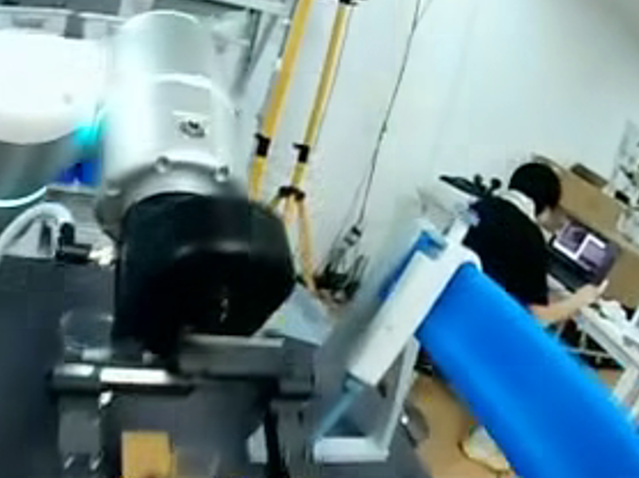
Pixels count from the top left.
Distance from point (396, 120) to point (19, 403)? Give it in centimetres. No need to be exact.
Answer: 259
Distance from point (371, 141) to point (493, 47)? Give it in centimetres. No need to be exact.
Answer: 108
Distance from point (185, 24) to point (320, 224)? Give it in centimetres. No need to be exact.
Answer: 245
